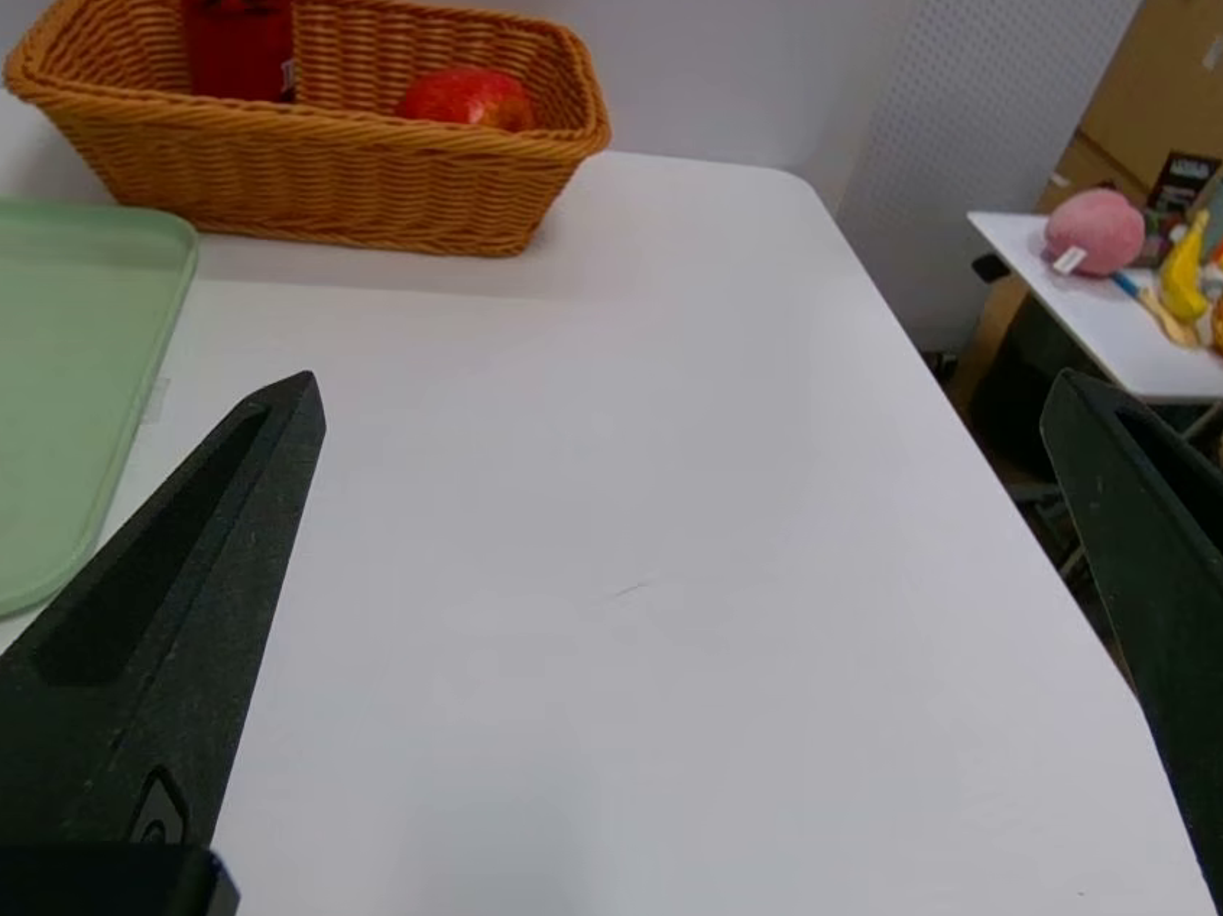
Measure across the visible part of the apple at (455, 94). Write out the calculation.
Physical size ≈ 6.7 cm
Edge pixels: (409, 89), (531, 104)
Size in the image = √((531 - 409)² + (104 - 89)²) = 123 px
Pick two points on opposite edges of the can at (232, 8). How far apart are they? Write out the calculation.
Physical size ≈ 5.5 cm
Edge pixels: (183, 12), (291, 5)
Size in the image = √((291 - 183)² + (12 - 5)²) = 108 px
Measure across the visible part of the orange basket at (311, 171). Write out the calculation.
Physical size ≈ 27.3 cm
Edge pixels: (6, 76), (594, 152)
Size in the image = √((594 - 6)² + (152 - 76)²) = 593 px
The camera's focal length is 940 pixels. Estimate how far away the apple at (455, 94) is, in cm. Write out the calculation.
Distance = focal length · physical size / size in the image = 940 · 6.7 / 123 = 51.2 cm
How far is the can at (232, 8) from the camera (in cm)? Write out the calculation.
Distance = focal length · physical size / size in the image = 940 · 5.5 / 108 = 47.9 cm
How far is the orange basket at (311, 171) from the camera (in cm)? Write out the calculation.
Distance = focal length · physical size / size in the image = 940 · 27.3 / 593 = 43.3 cm
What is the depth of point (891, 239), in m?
1.556
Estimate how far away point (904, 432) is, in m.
0.480
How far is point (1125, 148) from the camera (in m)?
2.561
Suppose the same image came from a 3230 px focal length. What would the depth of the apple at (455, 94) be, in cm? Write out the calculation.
Distance = focal length · physical size / size in the image = 3230 · 6.7 / 123 = 175.9 cm
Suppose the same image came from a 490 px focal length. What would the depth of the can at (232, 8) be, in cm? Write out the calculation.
Distance = focal length · physical size / size in the image = 490 · 5.5 / 108 = 25.0 cm
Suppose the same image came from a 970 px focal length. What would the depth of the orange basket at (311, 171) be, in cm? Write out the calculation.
Distance = focal length · physical size / size in the image = 970 · 27.3 / 593 = 44.7 cm
